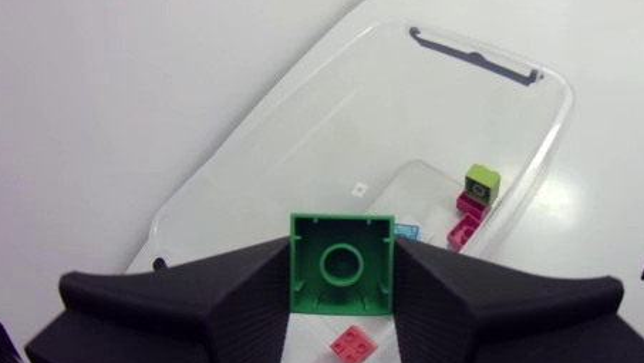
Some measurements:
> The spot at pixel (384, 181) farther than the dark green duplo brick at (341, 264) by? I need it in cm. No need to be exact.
27
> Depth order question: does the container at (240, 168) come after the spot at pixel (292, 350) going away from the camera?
no
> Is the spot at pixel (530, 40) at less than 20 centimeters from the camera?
no
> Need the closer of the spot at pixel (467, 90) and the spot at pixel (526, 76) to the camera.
spot at pixel (526, 76)
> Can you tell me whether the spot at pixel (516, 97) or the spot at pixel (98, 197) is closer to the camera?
spot at pixel (516, 97)
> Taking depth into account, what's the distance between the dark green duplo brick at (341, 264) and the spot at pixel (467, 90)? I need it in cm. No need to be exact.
22
